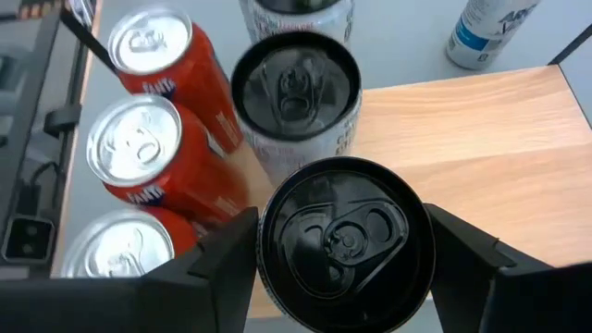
From the hand camera's perspective, the dark-topped can at pixel (346, 252) is offset from the gripper centerline by 0.5 cm down.
Centering the tool tip on the dark-topped can at pixel (346, 252) calls for a sideways translation of 0.6 cm right.
Moving straight along its axis, the tool tip reaches the level of the silver-grey can at pixel (324, 17) after 6.2 cm.
In this camera frame, the fingers aim at the silver-grey can at pixel (324, 17) once they move up.
